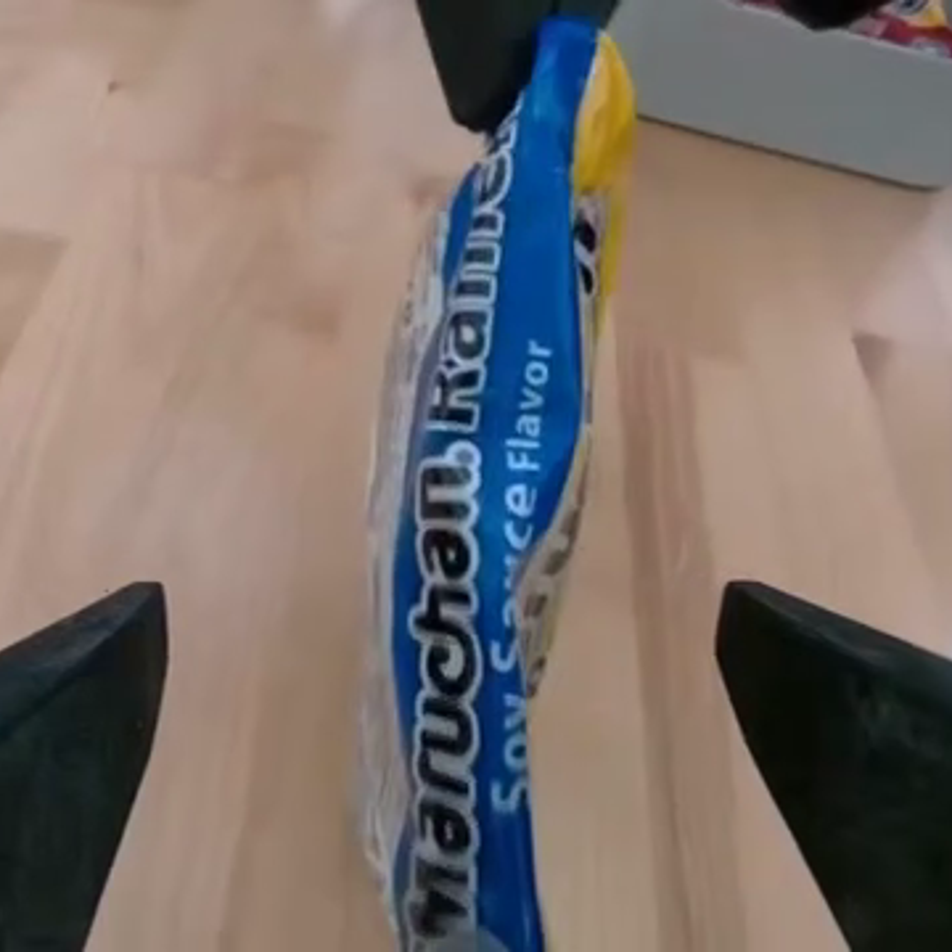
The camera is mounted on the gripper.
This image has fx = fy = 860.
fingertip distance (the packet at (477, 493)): 0.022 m.
